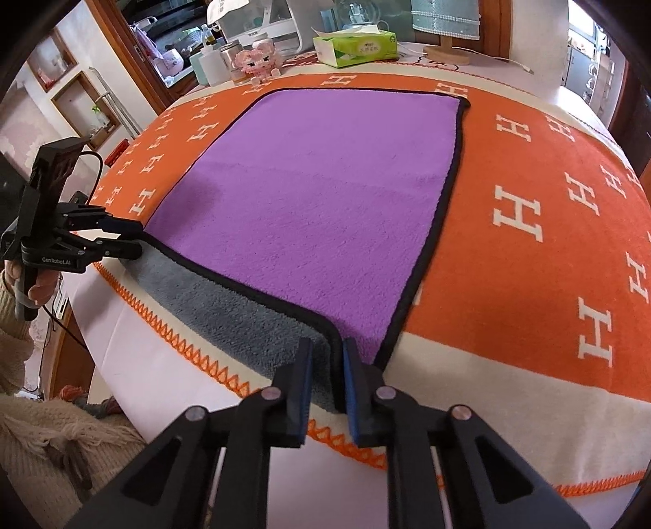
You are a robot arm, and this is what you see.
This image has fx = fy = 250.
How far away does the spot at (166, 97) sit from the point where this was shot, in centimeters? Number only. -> 92.1
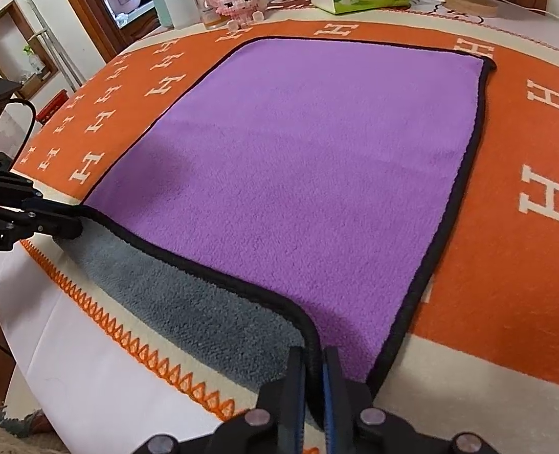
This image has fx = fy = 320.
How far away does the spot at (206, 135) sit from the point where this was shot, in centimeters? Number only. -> 25.9
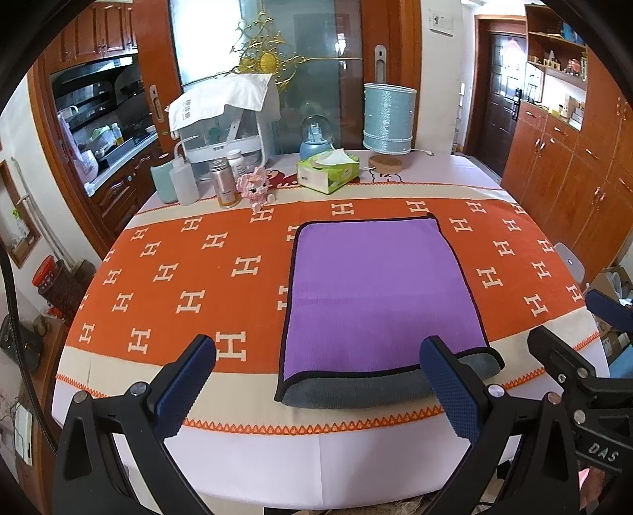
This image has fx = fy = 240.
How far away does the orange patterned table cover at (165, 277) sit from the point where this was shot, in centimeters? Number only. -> 40.7
